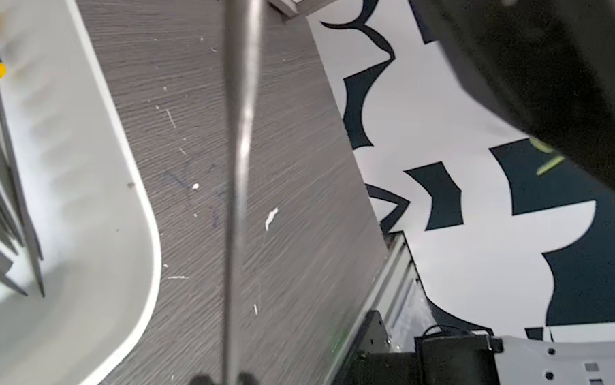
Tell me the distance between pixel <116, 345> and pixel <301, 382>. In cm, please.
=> They're about 28.1 cm apart.
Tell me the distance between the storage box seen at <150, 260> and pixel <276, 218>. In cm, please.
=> They're about 26.1 cm apart.
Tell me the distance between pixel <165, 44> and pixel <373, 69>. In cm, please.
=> They're about 44.1 cm apart.
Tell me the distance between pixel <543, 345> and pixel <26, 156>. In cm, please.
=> They're about 42.8 cm apart.
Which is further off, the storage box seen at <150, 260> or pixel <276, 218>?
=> Pixel <276, 218> is more distant.
